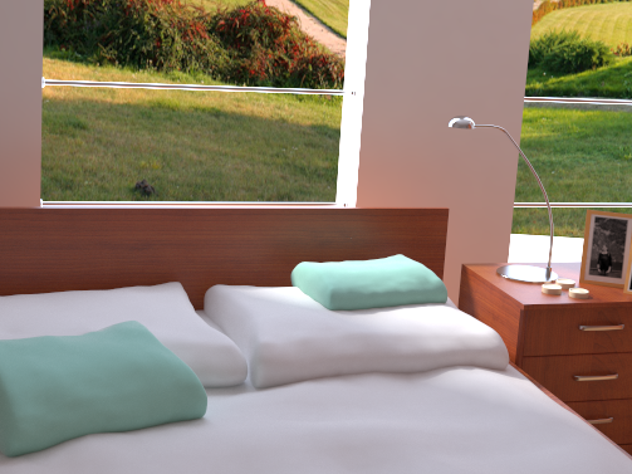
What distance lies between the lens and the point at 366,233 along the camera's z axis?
302 centimetres

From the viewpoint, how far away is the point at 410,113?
324 centimetres

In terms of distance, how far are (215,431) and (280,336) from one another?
0.39 m

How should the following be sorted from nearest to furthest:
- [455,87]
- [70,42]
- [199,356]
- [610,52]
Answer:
[199,356], [455,87], [70,42], [610,52]

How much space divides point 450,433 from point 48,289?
114 centimetres

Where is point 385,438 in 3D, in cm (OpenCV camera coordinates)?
(13, 38, 212)

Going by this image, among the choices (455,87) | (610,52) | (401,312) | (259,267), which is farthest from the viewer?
(610,52)

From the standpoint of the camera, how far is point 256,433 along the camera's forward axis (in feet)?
6.91

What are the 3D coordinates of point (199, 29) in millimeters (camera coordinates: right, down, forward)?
(-535, -952, 5091)

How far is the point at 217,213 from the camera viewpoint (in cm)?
289

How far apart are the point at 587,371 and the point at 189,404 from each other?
3.66 ft

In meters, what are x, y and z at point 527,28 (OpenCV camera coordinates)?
(0.63, -0.62, 3.28)

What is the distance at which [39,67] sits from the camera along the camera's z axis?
292 centimetres

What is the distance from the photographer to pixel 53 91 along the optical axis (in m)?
4.96

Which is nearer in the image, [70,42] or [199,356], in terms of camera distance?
[199,356]

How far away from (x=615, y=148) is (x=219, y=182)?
76.2 inches

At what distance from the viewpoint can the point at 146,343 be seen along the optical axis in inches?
88.5

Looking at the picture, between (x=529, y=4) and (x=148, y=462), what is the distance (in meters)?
1.92

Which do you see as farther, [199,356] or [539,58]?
[539,58]

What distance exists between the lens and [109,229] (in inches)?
111

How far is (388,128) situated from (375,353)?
37.5 inches

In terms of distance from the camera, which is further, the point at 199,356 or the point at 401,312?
the point at 401,312

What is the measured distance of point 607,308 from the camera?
276cm
